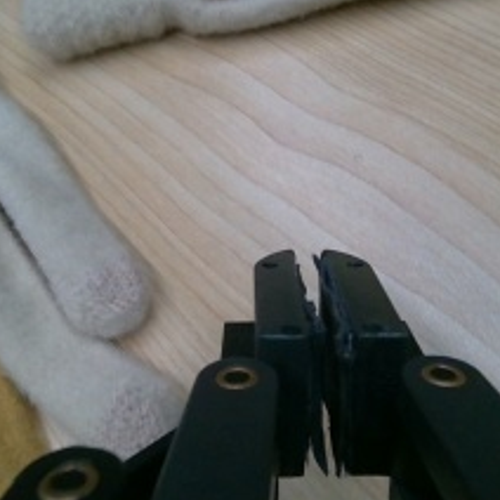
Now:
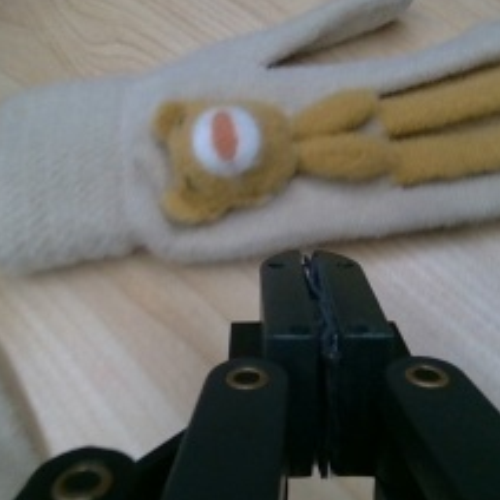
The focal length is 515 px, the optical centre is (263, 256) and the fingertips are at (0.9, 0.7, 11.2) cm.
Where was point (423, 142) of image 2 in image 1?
out of view
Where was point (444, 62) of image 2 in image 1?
out of view
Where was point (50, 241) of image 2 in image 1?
[88, 12]
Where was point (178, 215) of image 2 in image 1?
out of view
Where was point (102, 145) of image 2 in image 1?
out of view
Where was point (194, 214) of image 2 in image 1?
out of view
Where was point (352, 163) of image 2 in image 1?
out of view
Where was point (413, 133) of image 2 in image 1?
out of view
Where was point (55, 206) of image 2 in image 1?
out of view
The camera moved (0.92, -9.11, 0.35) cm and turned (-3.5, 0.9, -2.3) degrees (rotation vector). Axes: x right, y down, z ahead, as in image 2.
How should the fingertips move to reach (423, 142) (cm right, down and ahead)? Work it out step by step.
Same point in image 1: out of view, so can't triangulate
Depth ≈ 16.7 cm
Right of the camera = (x - centre x) · depth / focal length = (423 - 263) · 16.7 / 515 = 5.2 cm
Down from the camera = (y - centre y) · depth / focal length = (142 - 256) · 16.7 / 515 = -3.7 cm
From the fingertips = (right, down, depth) - fingertips = (5.2, -3.7, 16.7) - (0.9, 0.7, 11.2) = (4.3, -4.4, 5.5) cm
Between the fingers? no
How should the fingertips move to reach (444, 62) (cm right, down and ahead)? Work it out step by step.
Same point in image 1: out of view, so can't triangulate
Depth ≈ 18.0 cm
Right of the camera = (x - centre x) · depth / focal length = (444 - 263) · 18.0 / 515 = 6.3 cm
Down from the camera = (y - centre y) · depth / focal length = (62 - 256) · 18.0 / 515 = -6.8 cm
From the fingertips = (right, down, depth) - fingertips = (6.3, -6.8, 18.0) - (0.9, 0.7, 11.2) = (5.4, -7.5, 6.8) cm
Between the fingers? no
